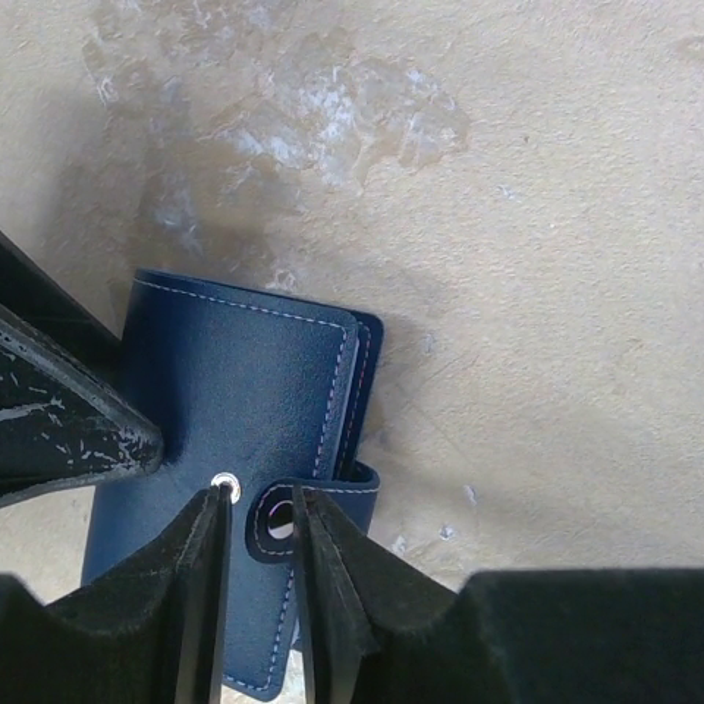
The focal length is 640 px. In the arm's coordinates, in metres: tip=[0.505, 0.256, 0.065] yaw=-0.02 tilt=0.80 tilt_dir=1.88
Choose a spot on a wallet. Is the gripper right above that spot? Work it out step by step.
Wallet: pixel (247, 363)
Spot straight below the gripper: (279, 501)
Error right in the image ≈ -0.010 m
Error up in the image ≈ 0.035 m
Image right, in the arm's axes = (cos(yaw), sin(yaw)) = (cos(-0.02), sin(-0.02)) = (1.000, -0.020)
Image up, in the arm's axes = (-sin(yaw), cos(yaw)) = (0.020, 1.000)
Move = error right · image right + error up · image up = -0.010 · (1.000, -0.020) + 0.035 · (0.020, 1.000) = (-0.009, 0.035) m
Goal = tip + move = (0.505, 0.256) + (-0.009, 0.035) = (0.496, 0.291) m
Distance to move = √((-0.009)² + 0.035²) = 0.036 m
Lined up (within 0.02 m)? 0.036 ≥ 0.02, so no
